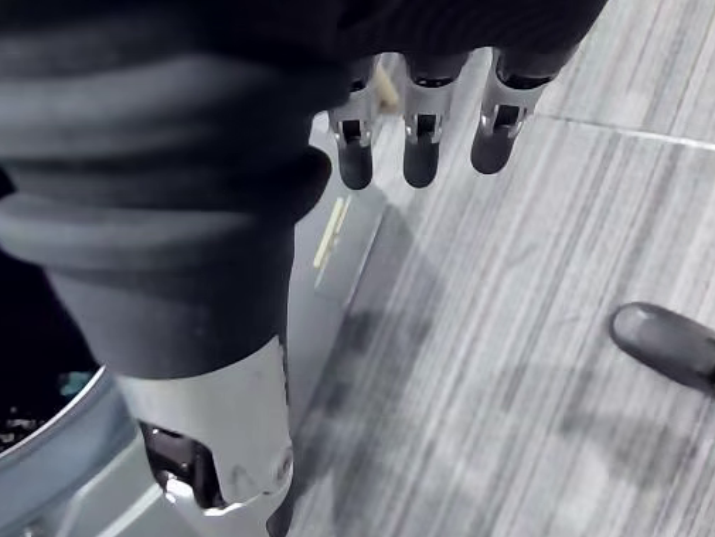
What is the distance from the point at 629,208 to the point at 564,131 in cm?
13.8

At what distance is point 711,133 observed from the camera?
1.668 ft

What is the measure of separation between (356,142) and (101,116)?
0.113 metres

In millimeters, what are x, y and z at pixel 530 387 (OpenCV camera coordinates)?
(215, 148, 526)

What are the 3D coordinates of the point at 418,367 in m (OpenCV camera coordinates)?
(0.084, 0.136, 0.588)

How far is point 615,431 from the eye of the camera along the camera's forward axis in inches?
18.89

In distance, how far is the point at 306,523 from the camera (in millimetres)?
604

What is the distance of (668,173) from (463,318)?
12.14 inches

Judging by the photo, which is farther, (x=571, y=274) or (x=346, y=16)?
(x=571, y=274)

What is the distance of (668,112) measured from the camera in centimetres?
53.2

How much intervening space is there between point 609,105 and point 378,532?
2.111 feet

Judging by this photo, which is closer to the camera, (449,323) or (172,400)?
(172,400)

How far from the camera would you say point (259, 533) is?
0.077 meters

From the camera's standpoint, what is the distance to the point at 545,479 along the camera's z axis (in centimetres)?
49.7

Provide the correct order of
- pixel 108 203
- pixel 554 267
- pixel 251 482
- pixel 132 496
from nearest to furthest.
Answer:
pixel 108 203 < pixel 251 482 < pixel 132 496 < pixel 554 267

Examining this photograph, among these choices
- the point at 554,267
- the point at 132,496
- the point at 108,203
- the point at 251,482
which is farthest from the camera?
the point at 554,267

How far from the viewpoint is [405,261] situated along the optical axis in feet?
2.075

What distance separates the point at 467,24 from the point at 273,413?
0.242 ft

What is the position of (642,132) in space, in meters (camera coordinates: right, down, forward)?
(0.365, -0.175, 0.540)

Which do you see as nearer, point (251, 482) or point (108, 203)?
point (108, 203)

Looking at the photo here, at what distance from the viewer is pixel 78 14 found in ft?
0.135

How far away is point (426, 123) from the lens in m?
0.158

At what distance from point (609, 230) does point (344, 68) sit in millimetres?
568
